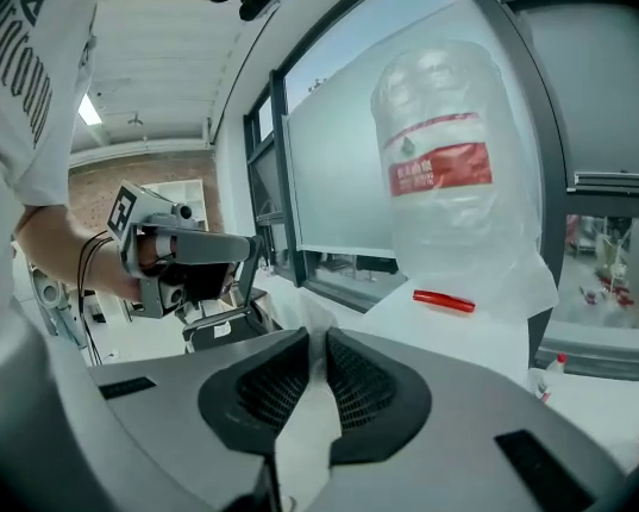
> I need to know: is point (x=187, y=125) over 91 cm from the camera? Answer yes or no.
Yes.
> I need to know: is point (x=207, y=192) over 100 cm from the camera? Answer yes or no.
Yes.
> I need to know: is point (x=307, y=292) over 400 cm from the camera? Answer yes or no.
No.
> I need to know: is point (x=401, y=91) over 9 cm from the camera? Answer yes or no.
Yes.
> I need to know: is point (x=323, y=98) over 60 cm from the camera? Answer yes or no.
Yes.
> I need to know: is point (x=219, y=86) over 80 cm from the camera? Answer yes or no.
Yes.
